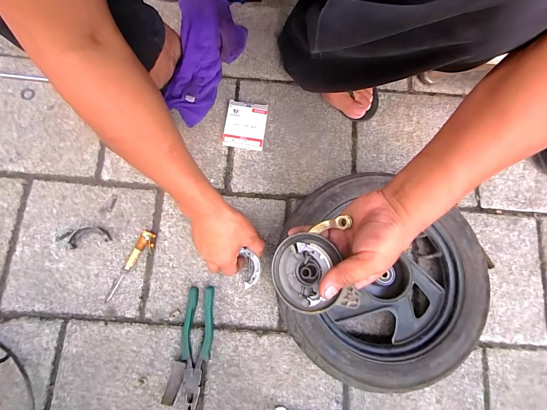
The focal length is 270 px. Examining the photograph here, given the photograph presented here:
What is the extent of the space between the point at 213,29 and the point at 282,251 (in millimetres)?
445

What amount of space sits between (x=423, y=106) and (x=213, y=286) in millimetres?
564

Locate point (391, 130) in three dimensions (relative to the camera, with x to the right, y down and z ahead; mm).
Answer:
(247, -156, 570)

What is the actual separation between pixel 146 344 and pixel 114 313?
0.080 m

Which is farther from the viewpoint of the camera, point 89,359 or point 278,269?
point 89,359

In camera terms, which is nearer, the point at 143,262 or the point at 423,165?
the point at 423,165

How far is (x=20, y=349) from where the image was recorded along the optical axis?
461 mm

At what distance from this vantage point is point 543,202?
0.541 meters

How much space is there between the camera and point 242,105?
552 millimetres

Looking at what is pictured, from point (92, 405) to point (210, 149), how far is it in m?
0.484

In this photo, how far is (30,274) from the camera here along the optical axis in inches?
19.11

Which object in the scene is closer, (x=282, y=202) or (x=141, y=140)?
(x=141, y=140)

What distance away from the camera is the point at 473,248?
451mm

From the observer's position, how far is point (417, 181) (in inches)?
11.33

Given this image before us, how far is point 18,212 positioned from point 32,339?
0.231 meters

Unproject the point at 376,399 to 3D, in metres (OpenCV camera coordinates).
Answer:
(0.175, 0.333, 0.463)

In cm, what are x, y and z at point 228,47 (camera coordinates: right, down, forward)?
(-9.2, -32.4, 56.3)

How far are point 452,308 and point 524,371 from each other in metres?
0.195

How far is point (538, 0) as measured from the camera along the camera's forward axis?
0.190 meters

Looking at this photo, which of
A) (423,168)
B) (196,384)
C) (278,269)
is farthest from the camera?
(196,384)

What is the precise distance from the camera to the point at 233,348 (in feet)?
1.566

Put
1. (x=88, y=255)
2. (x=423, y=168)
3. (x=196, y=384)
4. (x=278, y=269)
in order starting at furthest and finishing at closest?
(x=88, y=255), (x=196, y=384), (x=278, y=269), (x=423, y=168)

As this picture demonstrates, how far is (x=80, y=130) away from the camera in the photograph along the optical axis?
55.7 cm
